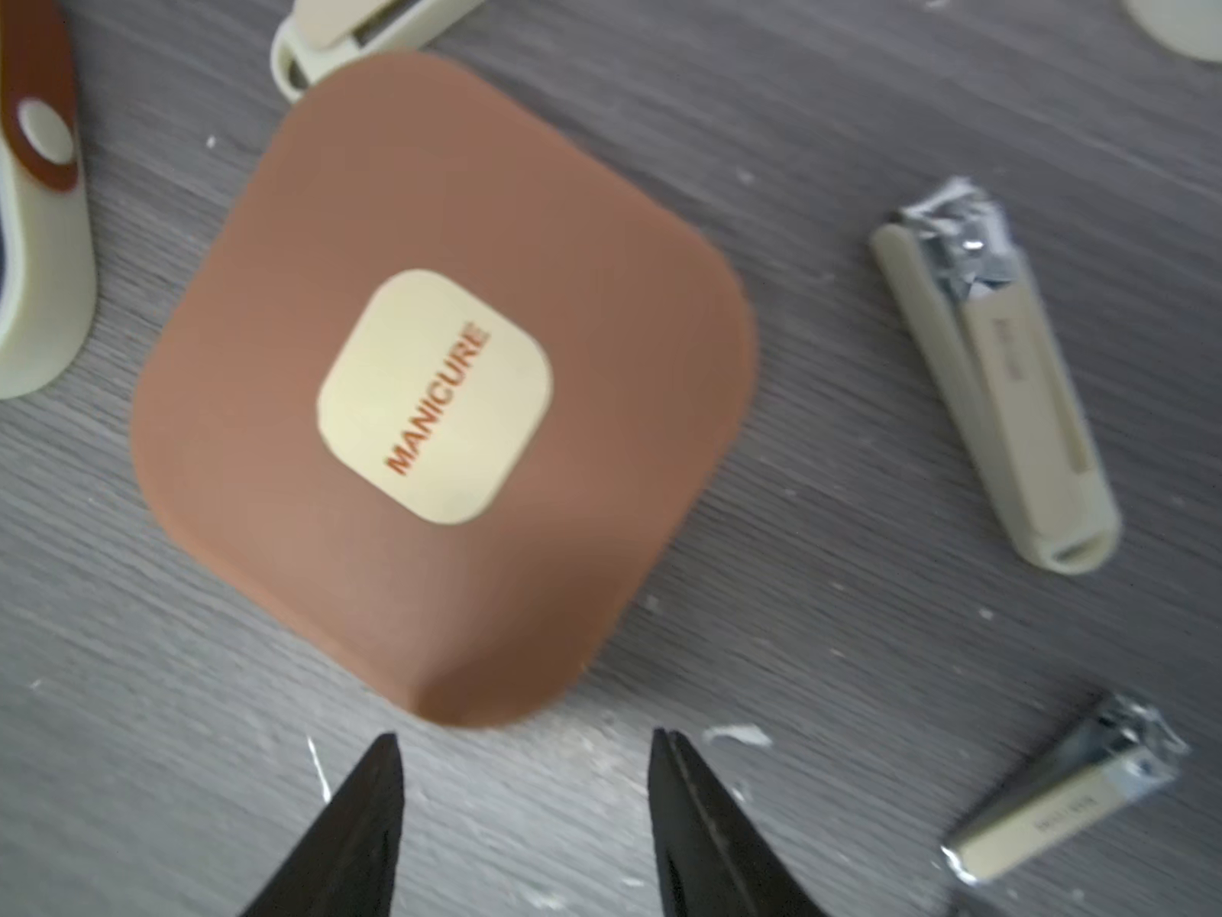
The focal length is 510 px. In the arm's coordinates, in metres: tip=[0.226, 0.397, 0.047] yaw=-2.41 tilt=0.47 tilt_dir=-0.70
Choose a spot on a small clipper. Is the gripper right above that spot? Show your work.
Small clipper: pixel (955, 265)
Spot straight below the gripper: (560, 680)
Gap right in the image ≈ 0.084 m
Gap up in the image ≈ 0.089 m
Image right, in the arm's axes = (cos(yaw), sin(yaw)) = (cos(-2.41), sin(-2.41)) = (-0.744, -0.668)
Image up, in the arm's axes = (-sin(yaw), cos(yaw)) = (0.668, -0.744)
Move = gap right · image right + gap up · image up = 0.084 · (-0.744, -0.668) + 0.089 · (0.668, -0.744) = (-0.003, -0.122) m
Goal = tip + move = (0.226, 0.397) + (-0.003, -0.122) = (0.223, 0.275) m
Length of the move = √((-0.003)² + (-0.122)²) = 0.122 m
Lined up (within 0.02 m)? 0.122 ≥ 0.02, so no
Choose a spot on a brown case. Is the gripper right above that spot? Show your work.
Brown case: pixel (445, 387)
Spot straight below the gripper: (560, 680)
Gap right in the image ≈ -0.020 m
Gap up in the image ≈ 0.063 m
Image right, in the arm's axes = (cos(yaw), sin(yaw)) = (cos(-2.41), sin(-2.41)) = (-0.744, -0.668)
Image up, in the arm's axes = (-sin(yaw), cos(yaw)) = (0.668, -0.744)
Move = gap right · image right + gap up · image up = -0.020 · (-0.744, -0.668) + 0.063 · (0.668, -0.744) = (0.057, -0.034) m
Goal = tip + move = (0.226, 0.397) + (0.057, -0.034) = (0.283, 0.363) m
Length of the move = √(0.057² + (-0.034)²) = 0.066 m
Lined up (within 0.02 m)? 0.066 ≥ 0.02, so no
